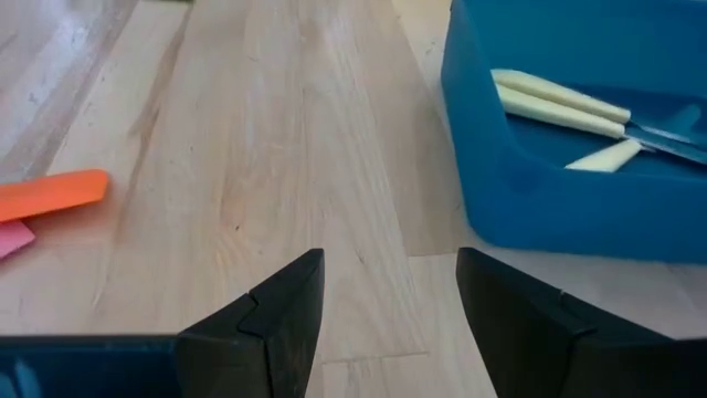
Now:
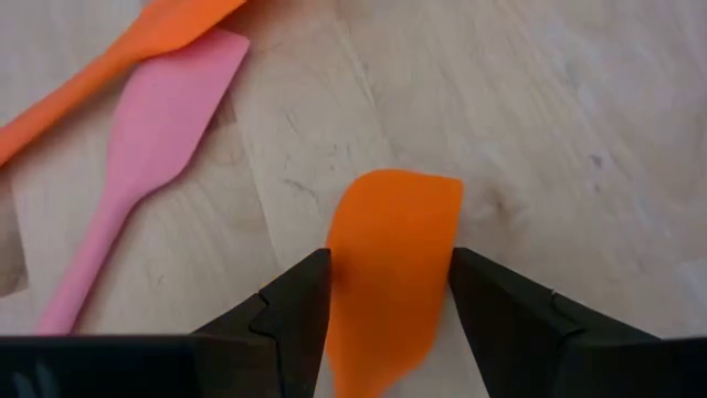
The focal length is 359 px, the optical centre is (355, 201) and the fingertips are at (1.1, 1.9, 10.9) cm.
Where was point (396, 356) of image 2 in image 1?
out of view
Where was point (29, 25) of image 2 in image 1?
out of view
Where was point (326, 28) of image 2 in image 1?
[98, 245]
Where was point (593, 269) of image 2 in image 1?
out of view
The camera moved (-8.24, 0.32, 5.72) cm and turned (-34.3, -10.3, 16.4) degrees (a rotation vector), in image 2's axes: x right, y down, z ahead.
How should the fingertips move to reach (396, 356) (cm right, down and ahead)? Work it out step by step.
Match in image 1: out of view, so can't triangulate
Estimated depth ≈ 10.1 cm
Right of the camera = (x - centre x) * depth / focal length = (396 - 355) * 10.1 / 359 = 1.2 cm
Down from the camera = (y - centre y) * depth / focal length = (356 - 201) * 10.1 / 359 = 4.4 cm
Offset = (right, down, depth) - fingertips = (1.2, 4.4, 10.1) - (1.1, 1.9, 10.9) = (0.1, 2.5, -0.8) cm
Would the fingertips close on that exact spot? no
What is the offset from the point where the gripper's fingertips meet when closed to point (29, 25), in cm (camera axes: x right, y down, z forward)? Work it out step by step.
Match in image 1: out of view, so can't triangulate
Estimated depth ≈ 13.4 cm
Right of the camera = (x - centre x) * depth / focal length = (29 - 355) * 13.4 / 359 = -12.2 cm
Down from the camera = (y - centre y) * depth / focal length = (25 - 201) * 13.4 / 359 = -6.6 cm
Offset = (right, down, depth) - fingertips = (-12.2, -6.6, 13.4) - (1.1, 1.9, 10.9) = (-13.3, -8.5, 2.5) cm
Would the fingertips close on that exact spot? no
